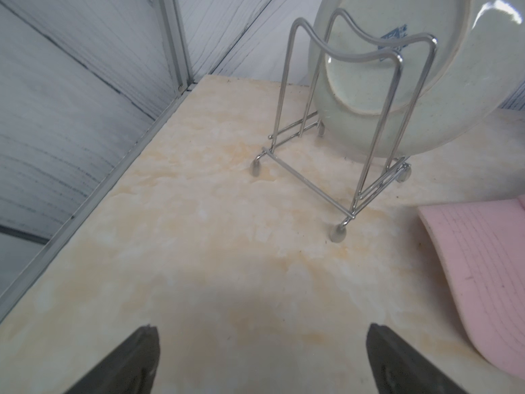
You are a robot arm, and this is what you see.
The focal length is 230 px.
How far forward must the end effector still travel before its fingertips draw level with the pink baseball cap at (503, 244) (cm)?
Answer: 7.5 centimeters
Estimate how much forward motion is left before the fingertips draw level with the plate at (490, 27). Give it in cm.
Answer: 9.8 centimeters
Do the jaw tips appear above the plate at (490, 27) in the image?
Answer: No
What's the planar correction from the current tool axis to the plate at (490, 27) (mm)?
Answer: Right: 135 millimeters, then up: 114 millimeters
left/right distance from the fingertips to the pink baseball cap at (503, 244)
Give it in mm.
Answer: Right: 184 millimeters
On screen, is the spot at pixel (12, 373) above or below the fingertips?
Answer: Below
